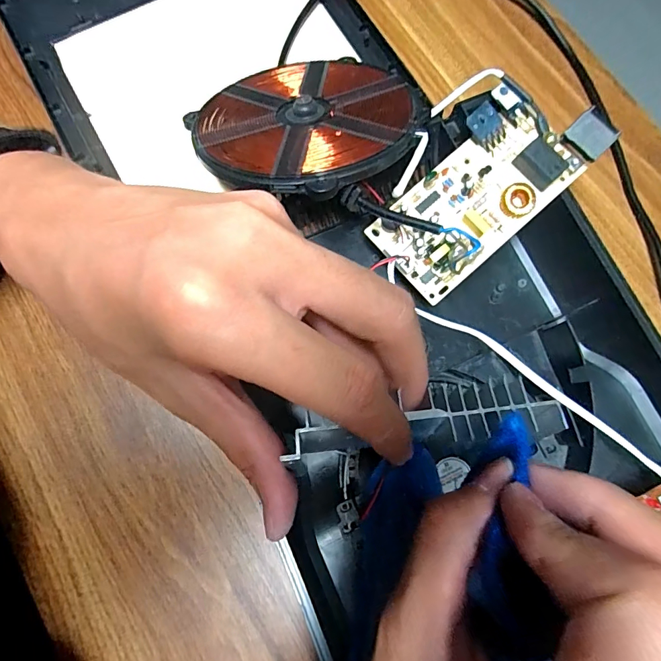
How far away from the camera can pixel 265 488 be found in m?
0.152

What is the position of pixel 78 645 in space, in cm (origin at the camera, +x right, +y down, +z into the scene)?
(-16.3, 20.4, 27.0)

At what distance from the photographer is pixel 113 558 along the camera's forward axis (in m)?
0.281

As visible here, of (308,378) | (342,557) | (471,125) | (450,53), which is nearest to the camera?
(308,378)

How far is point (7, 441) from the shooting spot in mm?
295

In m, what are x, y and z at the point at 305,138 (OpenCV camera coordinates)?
(-0.017, -0.127, 0.275)

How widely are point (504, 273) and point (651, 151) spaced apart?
18.2 centimetres

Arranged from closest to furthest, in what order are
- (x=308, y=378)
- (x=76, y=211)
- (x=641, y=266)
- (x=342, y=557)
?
(x=308, y=378) → (x=76, y=211) → (x=342, y=557) → (x=641, y=266)

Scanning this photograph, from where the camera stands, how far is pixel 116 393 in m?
0.303

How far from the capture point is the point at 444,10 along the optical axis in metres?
0.384

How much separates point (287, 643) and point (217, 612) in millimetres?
50

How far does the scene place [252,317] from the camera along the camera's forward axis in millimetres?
109

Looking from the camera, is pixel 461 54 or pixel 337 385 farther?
pixel 461 54

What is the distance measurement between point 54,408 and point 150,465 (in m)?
0.082

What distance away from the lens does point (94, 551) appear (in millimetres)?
281

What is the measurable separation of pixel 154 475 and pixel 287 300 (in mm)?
230

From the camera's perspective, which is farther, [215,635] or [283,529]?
[215,635]

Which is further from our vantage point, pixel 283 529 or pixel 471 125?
pixel 471 125

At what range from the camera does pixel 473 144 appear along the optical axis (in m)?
0.292

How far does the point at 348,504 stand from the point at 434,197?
0.209 meters

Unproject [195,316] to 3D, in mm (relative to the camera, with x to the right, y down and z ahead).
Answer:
(-34, -3, 105)

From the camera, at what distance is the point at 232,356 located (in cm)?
10.8

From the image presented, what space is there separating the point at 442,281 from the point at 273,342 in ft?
0.653
